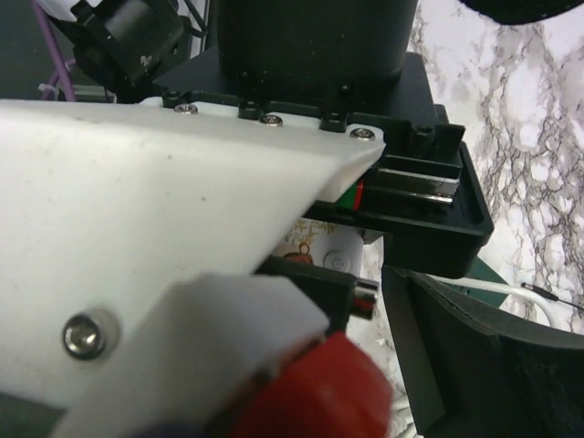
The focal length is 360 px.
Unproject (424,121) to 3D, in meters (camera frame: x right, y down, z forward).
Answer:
(0.031, -0.023, 0.084)

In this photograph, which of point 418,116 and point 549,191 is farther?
point 549,191

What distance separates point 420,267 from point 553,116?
447 millimetres

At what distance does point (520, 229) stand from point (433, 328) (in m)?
0.36

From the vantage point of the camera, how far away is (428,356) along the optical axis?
9.9 centimetres

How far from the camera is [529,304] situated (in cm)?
36.9

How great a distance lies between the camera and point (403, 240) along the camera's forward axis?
0.09 meters

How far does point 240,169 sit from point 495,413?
0.07 meters

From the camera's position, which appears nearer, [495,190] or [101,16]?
[101,16]

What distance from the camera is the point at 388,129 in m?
0.09

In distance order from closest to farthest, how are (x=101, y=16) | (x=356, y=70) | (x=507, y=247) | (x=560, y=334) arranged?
(x=560, y=334) < (x=356, y=70) < (x=101, y=16) < (x=507, y=247)

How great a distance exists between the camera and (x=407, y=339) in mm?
117

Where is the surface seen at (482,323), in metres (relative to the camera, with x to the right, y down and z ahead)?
(0.042, 0.023, 0.079)

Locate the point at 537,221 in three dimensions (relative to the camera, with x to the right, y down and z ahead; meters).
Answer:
(0.267, 0.000, 0.389)

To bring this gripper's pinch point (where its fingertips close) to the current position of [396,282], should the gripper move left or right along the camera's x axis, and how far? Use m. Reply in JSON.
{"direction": "right", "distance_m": 0.042}

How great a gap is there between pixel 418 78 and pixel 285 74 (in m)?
0.04

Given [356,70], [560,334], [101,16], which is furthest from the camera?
[101,16]

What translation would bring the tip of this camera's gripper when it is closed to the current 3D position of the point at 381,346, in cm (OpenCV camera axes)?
(9.2, 10.4, 20.4)

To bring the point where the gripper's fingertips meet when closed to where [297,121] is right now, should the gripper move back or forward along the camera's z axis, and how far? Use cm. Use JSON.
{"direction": "back", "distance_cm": 6.2}

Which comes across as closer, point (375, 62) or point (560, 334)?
point (560, 334)

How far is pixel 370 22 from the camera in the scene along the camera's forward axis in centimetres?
8.6

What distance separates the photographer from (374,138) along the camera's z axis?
8.2cm

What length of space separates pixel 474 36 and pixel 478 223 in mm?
455

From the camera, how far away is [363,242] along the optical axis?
187 millimetres

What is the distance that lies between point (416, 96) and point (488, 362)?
0.07 metres

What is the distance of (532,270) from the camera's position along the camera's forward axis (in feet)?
1.24

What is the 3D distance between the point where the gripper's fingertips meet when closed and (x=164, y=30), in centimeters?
24.3
